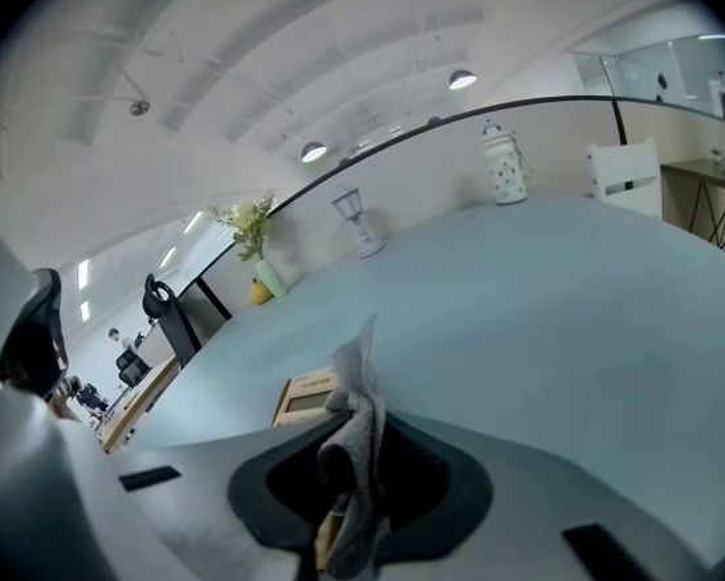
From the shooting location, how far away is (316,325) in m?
0.302

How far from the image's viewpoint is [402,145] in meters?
0.484

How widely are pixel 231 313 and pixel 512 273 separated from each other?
1024 mm

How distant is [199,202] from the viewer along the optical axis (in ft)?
8.376

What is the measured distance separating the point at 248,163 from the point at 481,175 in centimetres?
480.0

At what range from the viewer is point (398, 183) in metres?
0.533

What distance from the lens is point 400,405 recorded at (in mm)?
125

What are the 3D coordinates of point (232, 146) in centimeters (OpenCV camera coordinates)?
(-259.4, -294.0, 322.5)

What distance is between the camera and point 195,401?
27.3 cm

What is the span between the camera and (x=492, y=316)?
6.13 inches

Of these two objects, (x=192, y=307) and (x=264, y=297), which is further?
(x=192, y=307)

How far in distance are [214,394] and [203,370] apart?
19.2 cm

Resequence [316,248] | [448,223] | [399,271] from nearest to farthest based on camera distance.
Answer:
[399,271]
[448,223]
[316,248]

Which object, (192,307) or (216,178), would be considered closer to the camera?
(192,307)

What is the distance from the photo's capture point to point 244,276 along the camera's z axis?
739 millimetres

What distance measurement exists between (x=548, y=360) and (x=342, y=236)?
60.0cm

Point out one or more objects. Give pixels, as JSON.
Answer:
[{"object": "small grey fabric cloth", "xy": [358, 378]}]

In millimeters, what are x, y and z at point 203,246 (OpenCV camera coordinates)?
(-4157, -1242, 4479)
